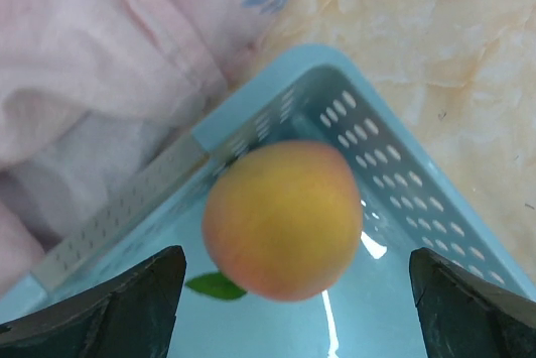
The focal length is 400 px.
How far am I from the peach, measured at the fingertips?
about 1.8 cm
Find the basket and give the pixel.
(421,238)
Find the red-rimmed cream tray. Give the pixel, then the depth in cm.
I don't see any red-rimmed cream tray in this image.
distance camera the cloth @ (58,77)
about 16.1 cm
